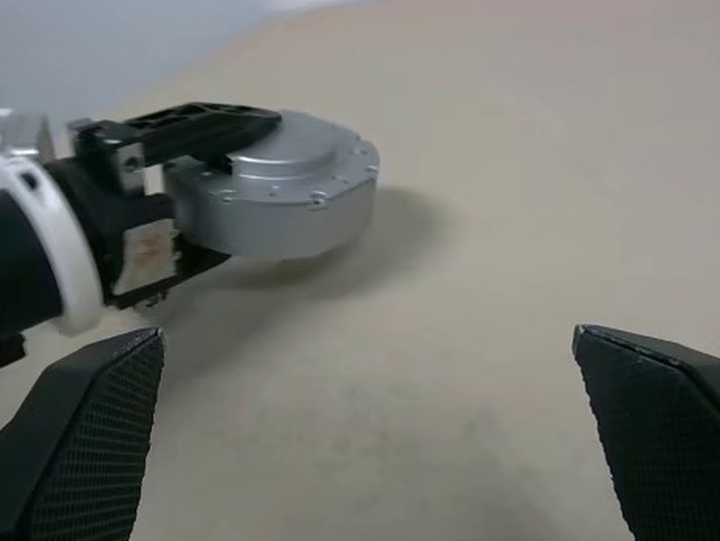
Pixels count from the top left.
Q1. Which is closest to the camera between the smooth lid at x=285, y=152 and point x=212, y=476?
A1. Pretty sure it's point x=212, y=476.

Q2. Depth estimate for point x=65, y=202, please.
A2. About 18.5 cm from the camera.

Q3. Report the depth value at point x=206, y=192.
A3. 21.3 cm, roughly.

